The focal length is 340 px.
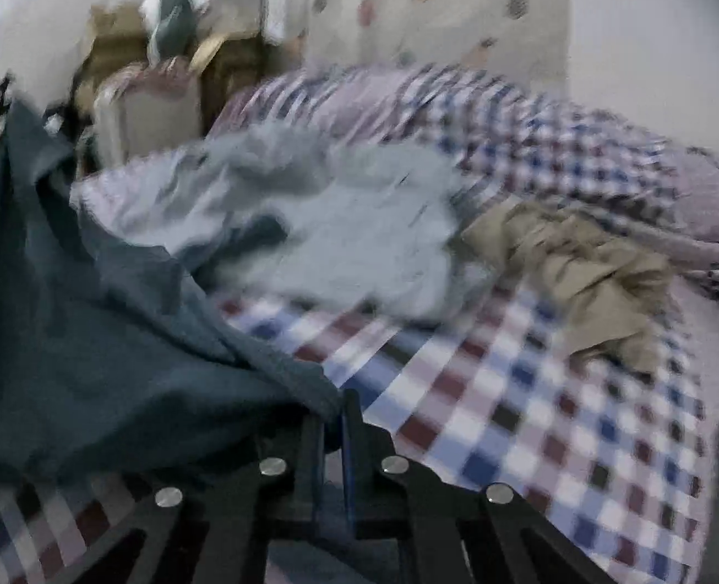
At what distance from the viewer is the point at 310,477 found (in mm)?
73

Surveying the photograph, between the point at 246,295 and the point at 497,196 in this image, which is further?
the point at 497,196

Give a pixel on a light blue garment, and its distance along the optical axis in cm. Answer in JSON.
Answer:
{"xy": [349, 228], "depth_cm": 44.2}

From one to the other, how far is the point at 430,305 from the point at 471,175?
1.684 ft

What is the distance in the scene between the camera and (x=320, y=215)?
481 millimetres

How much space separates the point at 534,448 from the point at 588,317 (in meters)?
0.153

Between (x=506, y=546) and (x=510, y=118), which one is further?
(x=510, y=118)

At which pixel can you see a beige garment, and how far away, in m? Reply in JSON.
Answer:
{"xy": [586, 272], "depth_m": 0.298}

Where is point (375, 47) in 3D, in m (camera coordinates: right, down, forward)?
(0.088, -0.992, 1.112)

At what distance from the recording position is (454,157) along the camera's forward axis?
2.251ft

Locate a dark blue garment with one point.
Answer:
(63, 343)

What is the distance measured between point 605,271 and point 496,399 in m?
0.190

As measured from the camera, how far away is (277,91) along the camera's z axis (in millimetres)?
831

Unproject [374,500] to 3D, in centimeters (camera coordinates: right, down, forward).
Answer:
(0.4, 4.6, 6.6)

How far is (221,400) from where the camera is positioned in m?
0.106

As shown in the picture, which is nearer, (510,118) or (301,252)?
(301,252)

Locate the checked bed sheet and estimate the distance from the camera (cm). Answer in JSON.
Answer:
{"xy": [503, 398], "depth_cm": 24.0}

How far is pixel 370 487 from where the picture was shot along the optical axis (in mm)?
70

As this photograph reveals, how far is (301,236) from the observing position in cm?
42.9

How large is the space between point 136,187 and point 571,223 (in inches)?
33.46

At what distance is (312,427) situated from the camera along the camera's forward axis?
0.094 m
